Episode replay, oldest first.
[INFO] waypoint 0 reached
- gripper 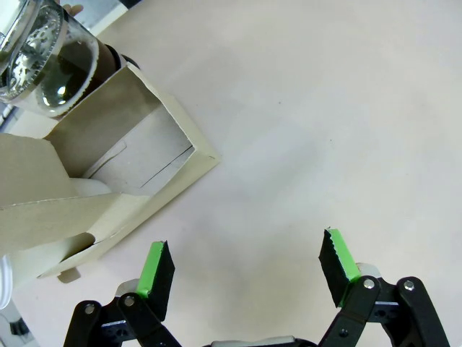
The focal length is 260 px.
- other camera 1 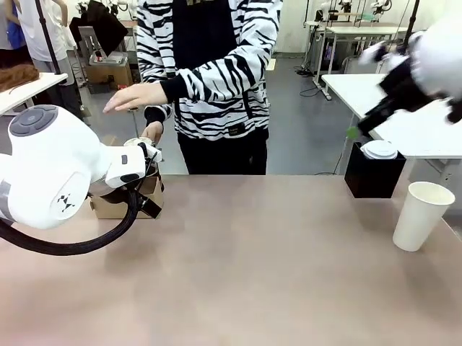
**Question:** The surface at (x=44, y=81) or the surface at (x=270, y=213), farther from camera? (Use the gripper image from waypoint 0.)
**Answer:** surface at (x=270, y=213)

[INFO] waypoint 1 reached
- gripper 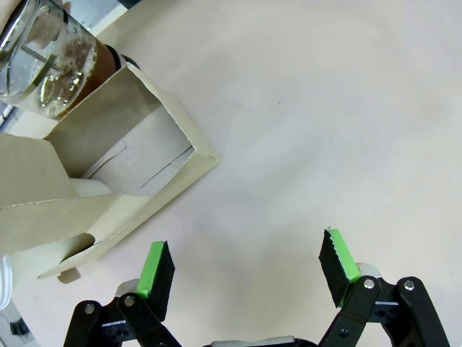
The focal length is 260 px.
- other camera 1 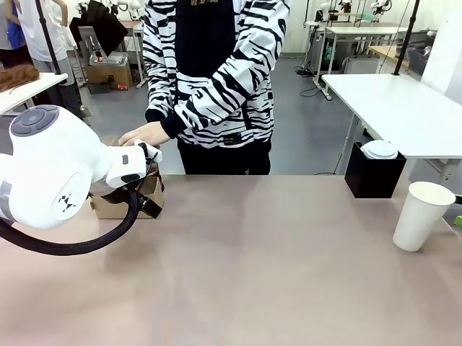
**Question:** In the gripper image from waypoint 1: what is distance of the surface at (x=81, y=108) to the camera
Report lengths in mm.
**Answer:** 174

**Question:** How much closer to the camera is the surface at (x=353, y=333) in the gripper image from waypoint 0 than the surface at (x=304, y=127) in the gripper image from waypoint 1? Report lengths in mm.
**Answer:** 166

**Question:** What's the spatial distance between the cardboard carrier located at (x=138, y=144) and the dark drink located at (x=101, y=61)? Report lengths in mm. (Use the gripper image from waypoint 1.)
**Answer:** 93

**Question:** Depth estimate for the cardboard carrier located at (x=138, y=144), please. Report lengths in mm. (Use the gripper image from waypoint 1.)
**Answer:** 257

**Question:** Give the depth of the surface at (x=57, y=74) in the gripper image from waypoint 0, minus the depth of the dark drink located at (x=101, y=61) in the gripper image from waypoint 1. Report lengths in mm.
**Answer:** -47

